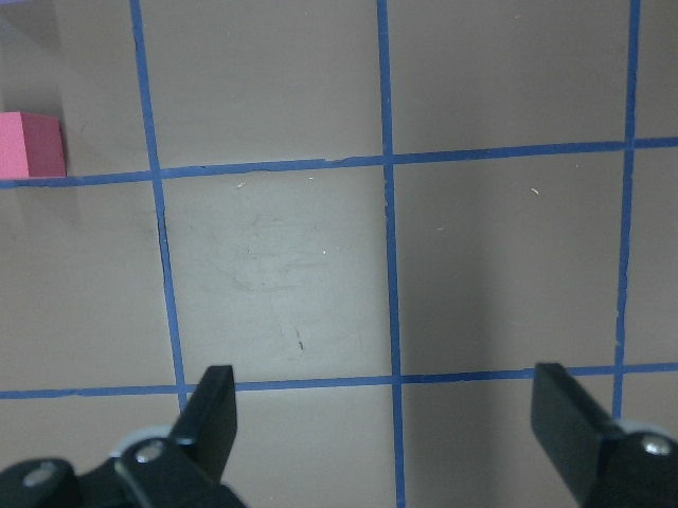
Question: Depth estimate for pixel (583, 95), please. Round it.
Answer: 48 cm

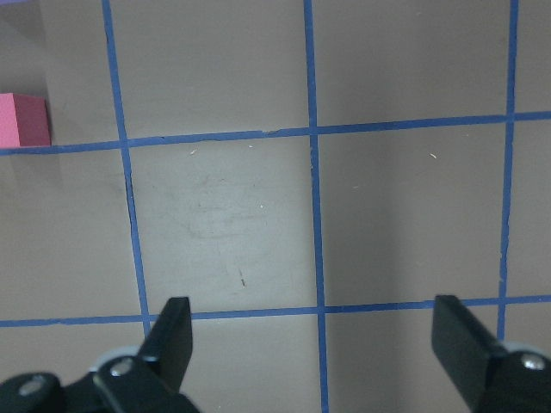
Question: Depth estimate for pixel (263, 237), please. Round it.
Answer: 53 cm

